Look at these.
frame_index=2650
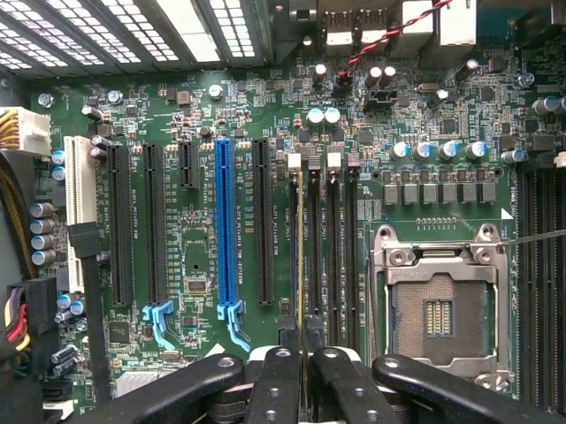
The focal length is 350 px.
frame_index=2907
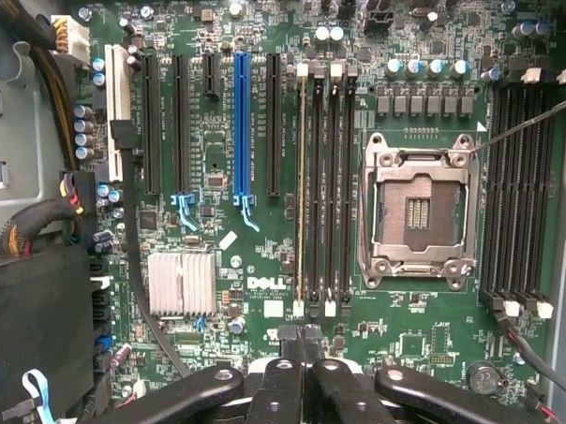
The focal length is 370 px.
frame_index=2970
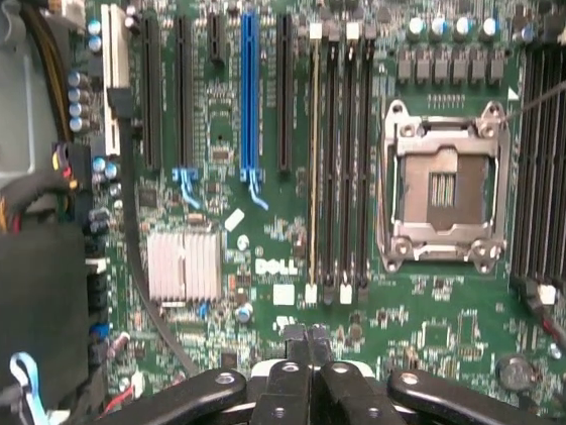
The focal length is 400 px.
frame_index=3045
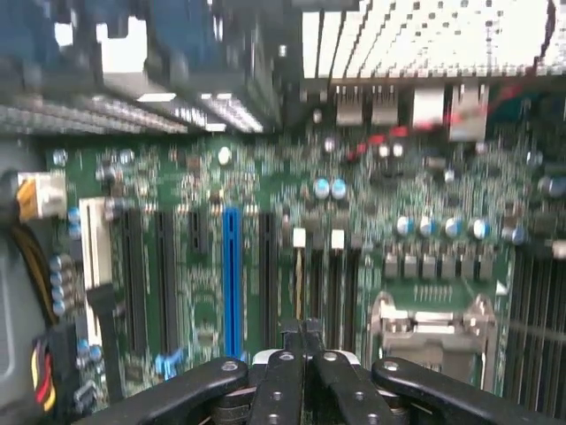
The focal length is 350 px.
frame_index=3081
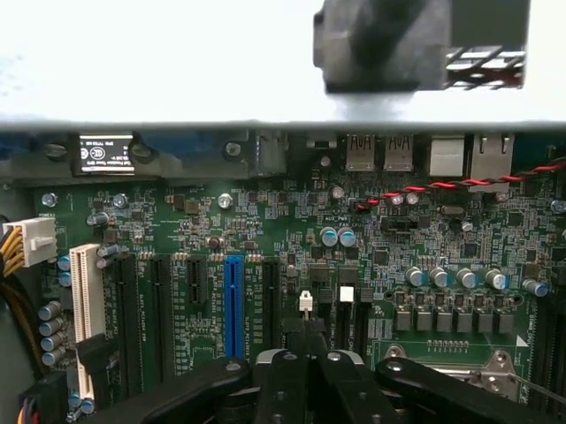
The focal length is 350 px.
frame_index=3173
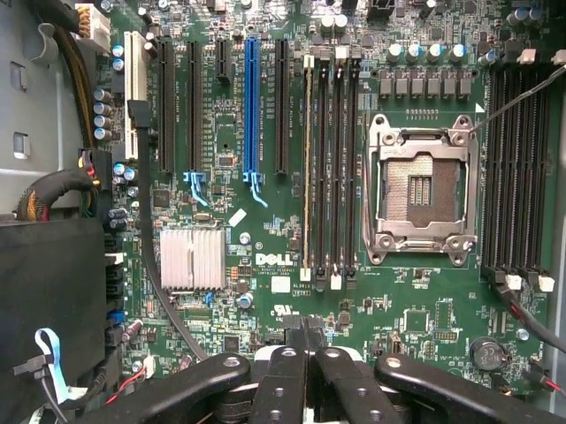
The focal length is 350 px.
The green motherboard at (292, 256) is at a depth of 25 cm.
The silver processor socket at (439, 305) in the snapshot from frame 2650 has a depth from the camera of 19 cm.
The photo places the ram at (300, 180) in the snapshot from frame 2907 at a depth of 25 cm.
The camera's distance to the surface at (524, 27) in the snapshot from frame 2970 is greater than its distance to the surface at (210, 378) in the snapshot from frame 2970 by 13 cm.
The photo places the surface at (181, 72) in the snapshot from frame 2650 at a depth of 20 cm.
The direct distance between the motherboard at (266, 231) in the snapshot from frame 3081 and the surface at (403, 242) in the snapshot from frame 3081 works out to 7 cm.
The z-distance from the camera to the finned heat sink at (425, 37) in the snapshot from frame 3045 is 11 cm.
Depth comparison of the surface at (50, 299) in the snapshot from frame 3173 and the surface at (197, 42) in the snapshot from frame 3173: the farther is the surface at (197, 42) in the snapshot from frame 3173.
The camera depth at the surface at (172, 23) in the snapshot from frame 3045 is 8 cm.
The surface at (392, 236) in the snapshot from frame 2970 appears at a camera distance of 24 cm.
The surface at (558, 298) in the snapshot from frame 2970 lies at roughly 24 cm from the camera.
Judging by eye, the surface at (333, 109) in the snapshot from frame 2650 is 19 cm from the camera.
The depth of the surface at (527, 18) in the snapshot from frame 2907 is 23 cm.
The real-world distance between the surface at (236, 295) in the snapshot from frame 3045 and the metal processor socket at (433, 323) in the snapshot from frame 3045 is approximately 12 cm.
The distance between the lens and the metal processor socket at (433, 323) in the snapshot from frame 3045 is 20 cm.
